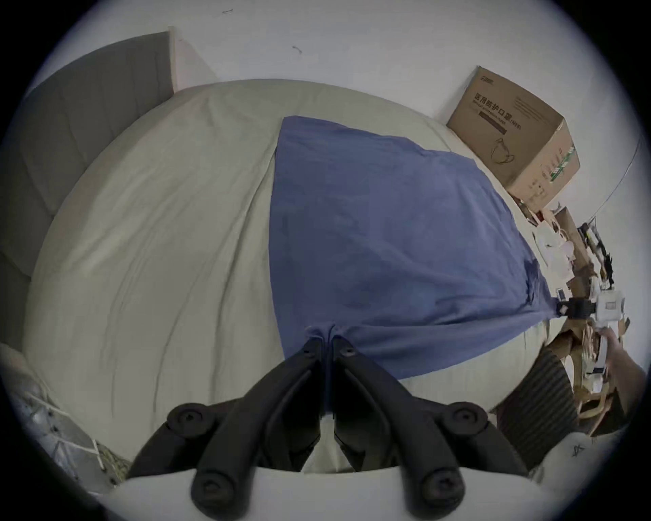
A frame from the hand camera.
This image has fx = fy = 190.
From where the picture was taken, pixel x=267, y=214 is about 20.0 cm away.
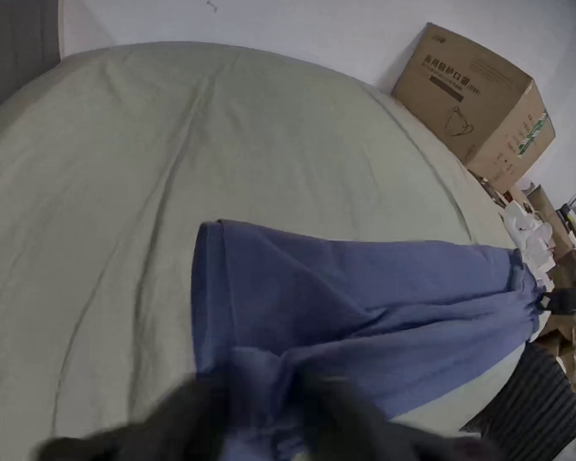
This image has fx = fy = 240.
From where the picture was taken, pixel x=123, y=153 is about 21.1 cm away.
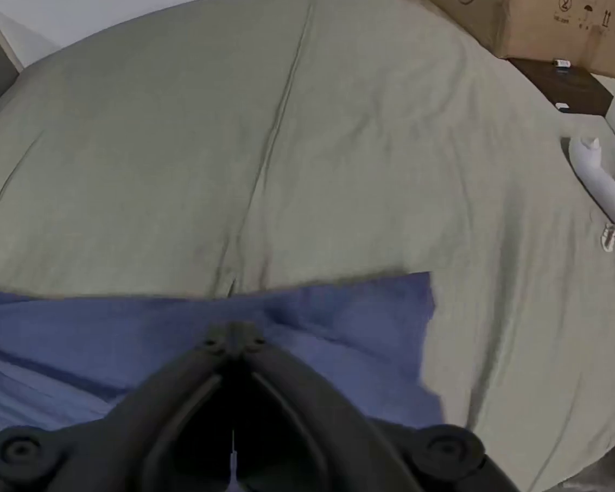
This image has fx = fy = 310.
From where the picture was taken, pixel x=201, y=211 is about 30.7 cm away.
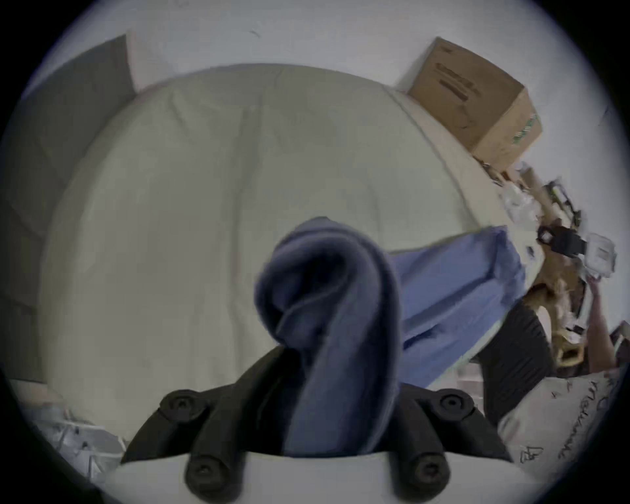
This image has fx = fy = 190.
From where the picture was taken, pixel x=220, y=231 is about 21.8 cm away.
